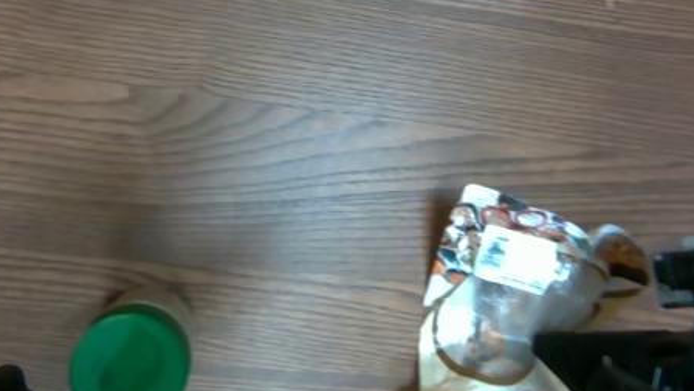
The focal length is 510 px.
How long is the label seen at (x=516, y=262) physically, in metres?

0.058 m end to end.

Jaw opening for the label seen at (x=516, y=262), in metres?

Approximately 0.040 m.

